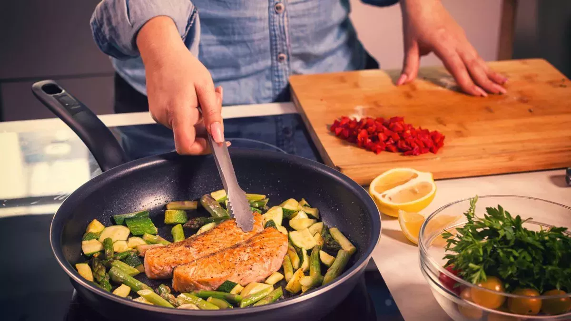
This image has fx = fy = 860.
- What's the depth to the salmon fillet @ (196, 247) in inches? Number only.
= 30.8
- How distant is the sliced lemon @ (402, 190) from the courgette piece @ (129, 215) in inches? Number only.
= 10.6
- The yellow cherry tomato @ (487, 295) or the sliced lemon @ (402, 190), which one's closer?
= yellow cherry tomato
